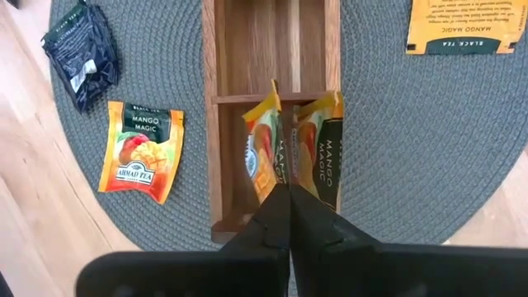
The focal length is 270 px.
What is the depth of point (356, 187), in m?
0.197
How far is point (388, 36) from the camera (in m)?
0.185
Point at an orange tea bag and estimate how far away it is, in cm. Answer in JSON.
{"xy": [145, 129], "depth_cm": 21.7}
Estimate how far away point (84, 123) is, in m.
0.229
